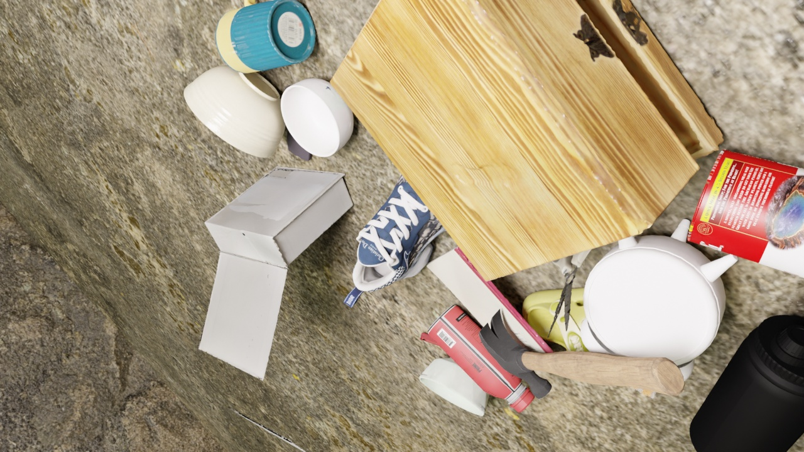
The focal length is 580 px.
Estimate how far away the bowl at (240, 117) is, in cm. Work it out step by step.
Edges: (186, 86), (278, 147)
True size across the line of sight: about 15.7 cm
Apparent size = sqrt((278 - 186)^2 + (147 - 86)^2) = 110 px
Depth = focal length * true size / apparent size = 580 * 15.7 / 110 = 82.8 cm
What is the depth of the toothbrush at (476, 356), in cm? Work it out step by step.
Edges: (437, 319), (520, 385)
True size across the line of sight: about 16.8 cm
Apparent size = sqrt((520 - 437)^2 + (385 - 319)^2) = 106 px
Depth = focal length * true size / apparent size = 580 * 16.8 / 106 = 91.9 cm
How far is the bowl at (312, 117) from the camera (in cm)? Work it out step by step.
Edges: (289, 86), (338, 150)
True size across the line of sight: about 11.1 cm
Apparent size = sqrt((338 - 289)^2 + (150 - 86)^2) = 81 px
Depth = focal length * true size / apparent size = 580 * 11.1 / 81 = 79.5 cm
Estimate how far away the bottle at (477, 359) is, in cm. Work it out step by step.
Edges: (437, 319), (526, 408)
True size across the line of sight: about 18.6 cm
Apparent size = sqrt((526 - 437)^2 + (408 - 319)^2) = 126 px
Depth = focal length * true size / apparent size = 580 * 18.6 / 126 = 85.6 cm
